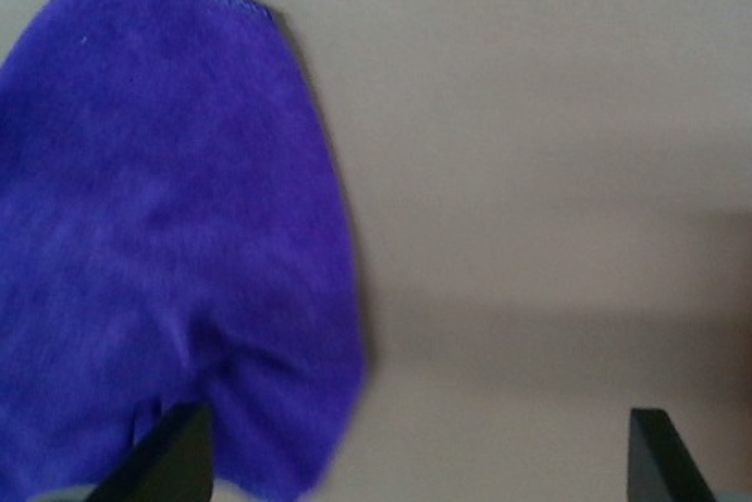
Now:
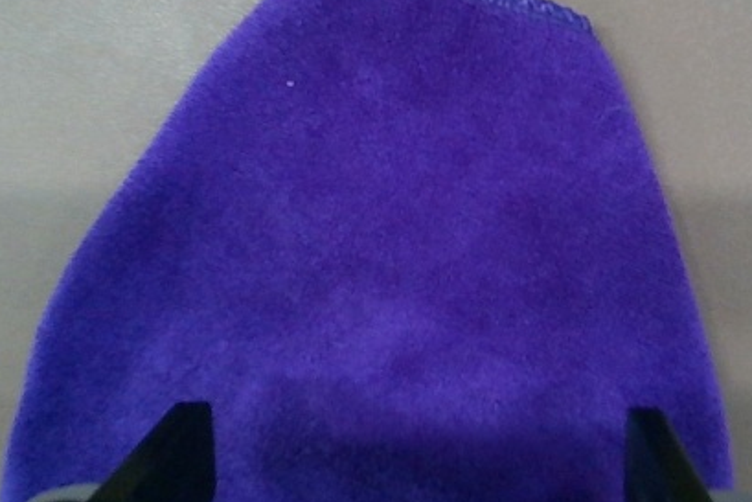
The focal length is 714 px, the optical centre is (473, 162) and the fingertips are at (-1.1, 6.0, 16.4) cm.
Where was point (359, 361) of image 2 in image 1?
[133, 212]
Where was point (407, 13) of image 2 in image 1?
[154, 0]
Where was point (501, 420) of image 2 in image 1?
[215, 250]
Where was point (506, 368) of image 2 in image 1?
[221, 219]
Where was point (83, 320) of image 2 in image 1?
out of view
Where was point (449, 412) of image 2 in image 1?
[184, 245]
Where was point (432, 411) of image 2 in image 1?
[173, 243]
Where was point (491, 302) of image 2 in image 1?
[214, 180]
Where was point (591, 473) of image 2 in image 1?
[268, 285]
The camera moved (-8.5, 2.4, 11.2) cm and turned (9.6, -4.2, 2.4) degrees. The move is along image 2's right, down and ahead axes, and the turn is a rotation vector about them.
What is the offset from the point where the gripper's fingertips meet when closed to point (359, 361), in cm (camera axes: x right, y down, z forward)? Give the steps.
Match in image 1: (133, 212)
Lens distortion: small
With the camera's turn undone = (133, 212) rotated by (-9.6, 4.2, -2.4) degrees = (192, 344)
Shift in x = 192 - 359 = -167 px
Pixels from centre = 192 - 473 = -281 px
Depth = (focal length * move right - pixels from centre * move ahead) / shift = (714 * (-8.5) - (-281) * 11.2) / (-167) = (-6069 - (-3147.2)) / (-167) = -2921.8 / (-167) = 17.5 cm
Right of the camera = (x - centre x) * depth / focal length = (359 - 473) * 17.5 / 714 = -2.8 cm
Down from the camera = (y - centre y) * depth / focal length = (361 - 162) * 17.5 / 714 = 4.9 cm
Offset = (right, down, depth) - fingertips = (-2.8, 4.9, 17.5) - (-1.1, 6.0, 16.4) = (-1.7, -1.1, 1.1) cm
Would the fingertips close on that exact spot? maybe
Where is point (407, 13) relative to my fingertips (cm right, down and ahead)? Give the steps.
Match in image 1: (154, 0)
Lens distortion: small
With the camera's turn undone = (154, 0) rotated by (-9.6, 4.2, -2.4) degrees = (217, 137)
Shift in x = 217 - 407 = -190 px
Pixels from centre = 217 - 473 = -256 px
Depth = (focal length * move right - pixels from centre * move ahead) / shift = (714 * (-8.5) - (-256) * 11.2) / (-190) = (-6069 - (-2867.2)) / (-190) = -3201.8 / (-190) = 16.9 cm
Right of the camera = (x - centre x) * depth / focal length = (407 - 473) * 16.9 / 714 = -1.6 cm
Down from the camera = (y - centre y) * depth / focal length = (13 - 162) * 16.9 / 714 = -3.5 cm
Offset = (right, down, depth) - fingertips = (-1.6, -3.5, 16.9) - (-1.1, 6.0, 16.4) = (-0.5, -9.5, 0.5) cm
Would the fingertips close on that exact spot? no
